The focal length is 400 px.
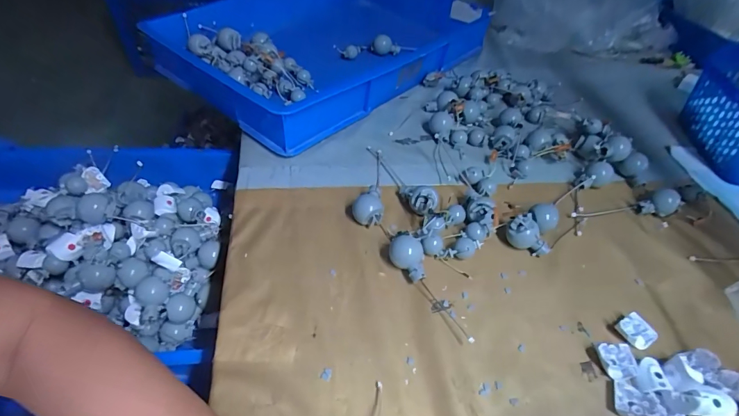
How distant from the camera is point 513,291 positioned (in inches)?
17.64

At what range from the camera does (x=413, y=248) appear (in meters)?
0.440

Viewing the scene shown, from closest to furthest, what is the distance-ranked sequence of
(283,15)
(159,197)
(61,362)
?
(61,362), (159,197), (283,15)

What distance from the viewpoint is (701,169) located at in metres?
0.685

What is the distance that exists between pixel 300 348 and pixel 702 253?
1.708 ft

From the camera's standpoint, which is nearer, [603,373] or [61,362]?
[61,362]

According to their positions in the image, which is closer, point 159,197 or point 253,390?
point 253,390

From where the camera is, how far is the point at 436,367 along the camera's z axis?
371 millimetres

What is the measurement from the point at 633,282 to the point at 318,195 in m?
0.400

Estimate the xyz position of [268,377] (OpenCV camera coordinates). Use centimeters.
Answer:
(-9.0, 15.1, 36.0)

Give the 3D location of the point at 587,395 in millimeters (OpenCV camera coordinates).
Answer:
(202, 173, 374)

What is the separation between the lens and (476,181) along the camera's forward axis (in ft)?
1.836

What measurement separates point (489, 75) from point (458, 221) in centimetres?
37.4

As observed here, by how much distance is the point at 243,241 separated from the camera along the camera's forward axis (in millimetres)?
472

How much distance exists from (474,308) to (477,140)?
0.304 m

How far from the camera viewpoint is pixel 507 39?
3.404ft

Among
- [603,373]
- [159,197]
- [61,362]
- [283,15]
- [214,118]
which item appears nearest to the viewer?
[61,362]

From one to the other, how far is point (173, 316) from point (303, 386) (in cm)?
23.5

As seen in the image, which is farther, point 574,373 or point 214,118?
point 214,118

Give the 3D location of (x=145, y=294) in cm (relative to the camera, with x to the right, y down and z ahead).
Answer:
(-26.7, 10.3, 48.2)

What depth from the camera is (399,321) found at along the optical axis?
1.331ft

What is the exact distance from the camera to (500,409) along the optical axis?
1.165 feet

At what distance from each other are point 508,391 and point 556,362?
6.5 centimetres
